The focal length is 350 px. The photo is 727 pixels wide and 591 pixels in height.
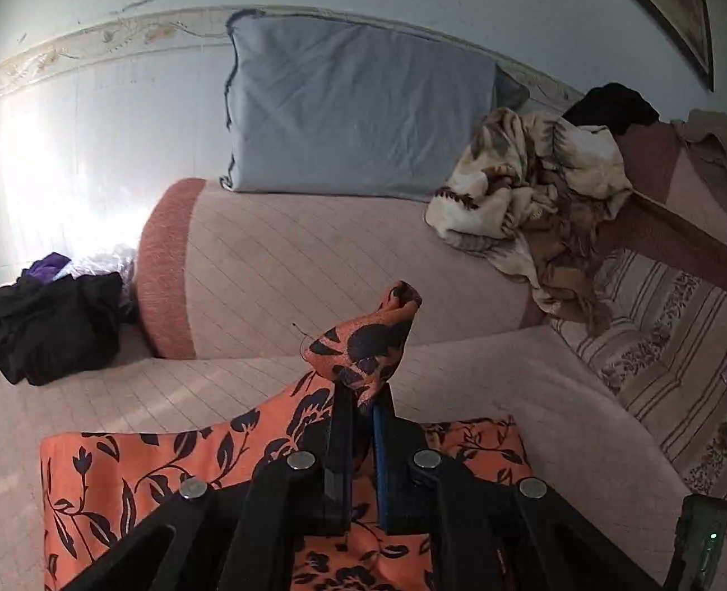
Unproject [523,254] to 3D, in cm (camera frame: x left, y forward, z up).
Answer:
(-28.9, 57.4, 7.4)

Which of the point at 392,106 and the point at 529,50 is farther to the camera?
the point at 529,50

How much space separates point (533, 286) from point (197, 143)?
702 mm

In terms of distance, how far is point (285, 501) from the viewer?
6.4 cm

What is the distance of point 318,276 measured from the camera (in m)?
0.486

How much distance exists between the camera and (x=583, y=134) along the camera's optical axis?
56.5 cm

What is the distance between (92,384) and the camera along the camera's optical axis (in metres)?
0.331

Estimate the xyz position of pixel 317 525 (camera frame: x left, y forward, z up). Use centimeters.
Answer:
(1.0, 6.5, -5.2)

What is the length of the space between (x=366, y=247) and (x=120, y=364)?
39.5 centimetres

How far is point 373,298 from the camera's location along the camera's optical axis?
513mm

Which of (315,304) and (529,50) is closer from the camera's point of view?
(315,304)

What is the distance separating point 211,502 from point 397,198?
565mm

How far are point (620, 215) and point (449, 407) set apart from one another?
627 mm

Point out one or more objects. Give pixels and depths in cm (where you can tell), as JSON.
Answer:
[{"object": "striped cushion", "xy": [693, 344]}, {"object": "garment", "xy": [146, 467]}, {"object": "crumpled beige blanket", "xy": [537, 186], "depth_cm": 59.2}, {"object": "blue-grey pillow", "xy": [359, 110], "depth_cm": 52.5}]

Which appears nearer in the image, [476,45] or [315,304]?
[315,304]

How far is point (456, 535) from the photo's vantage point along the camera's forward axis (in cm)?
5.4

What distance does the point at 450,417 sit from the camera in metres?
0.412

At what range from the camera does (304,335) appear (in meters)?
0.496
